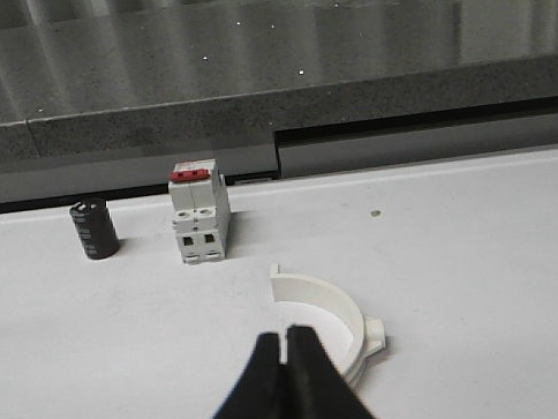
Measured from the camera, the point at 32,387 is 36.8 cm away.
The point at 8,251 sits 53.0 cm from the camera.
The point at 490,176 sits 53.1 cm from the camera.
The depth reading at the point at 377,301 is 39.5 cm.
